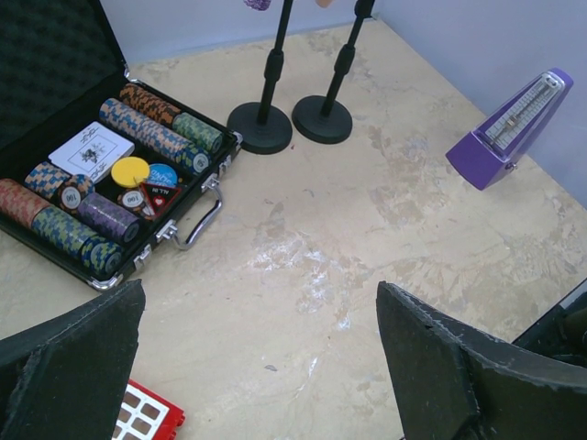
> What's the depth of point [326, 390] in this frame? Roughly is fine. Don't use digits.
Forty-six centimetres
> Of point [569, 306] and point [381, 77], which one is farther from the camera?
Point [381, 77]
> I need to know if point [211, 210] is closer than 40 centimetres to the camera.
No
> Which is closest to the camera between point [91, 337] and point [533, 323]?
Point [91, 337]
> How much distance separates the camera from point [177, 391]? Roughly is fine. Don't use digits.
Forty-two centimetres
> How long would a straight line from point [211, 210] to point [326, 390] be? Roughly is fine. Don't use digits.
Twenty-eight centimetres
